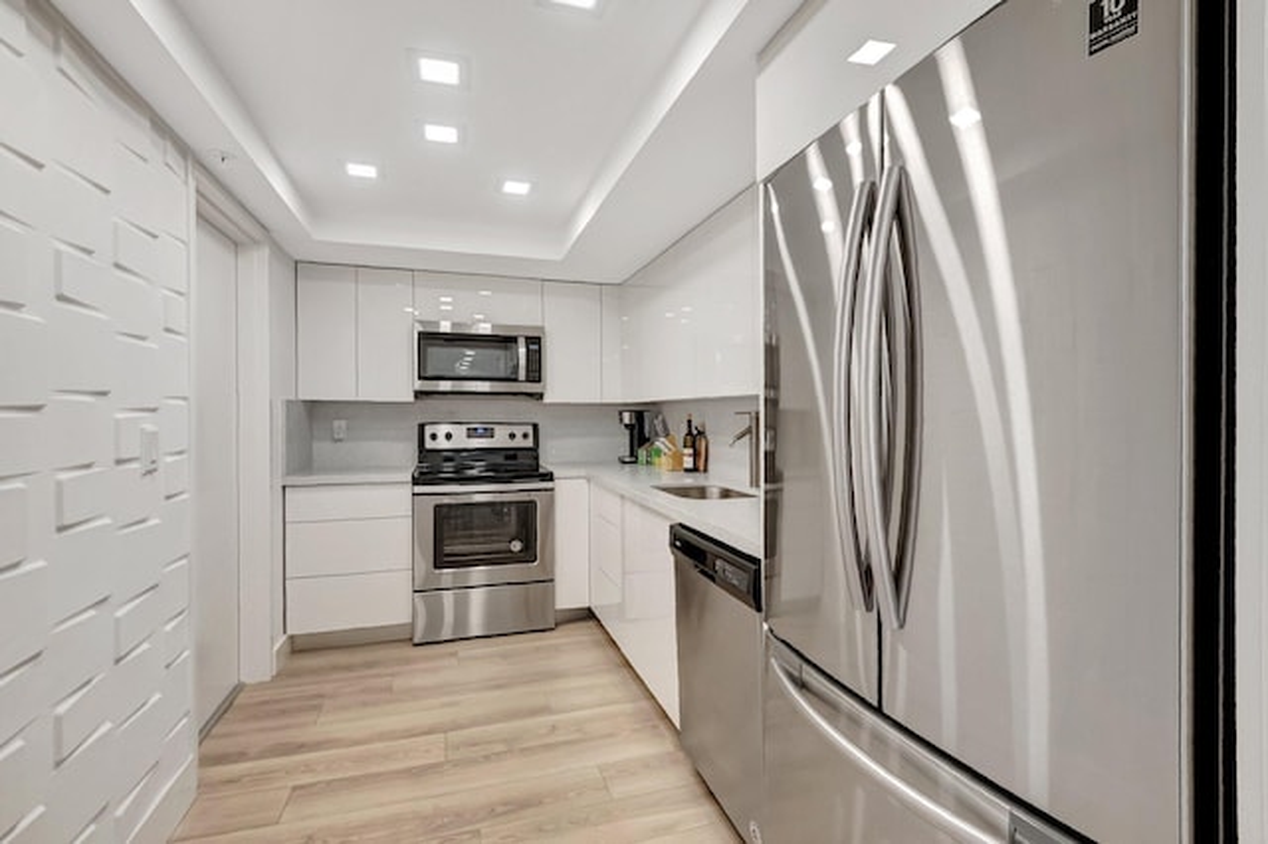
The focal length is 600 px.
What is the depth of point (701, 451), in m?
3.465
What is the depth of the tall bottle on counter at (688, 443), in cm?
350.0
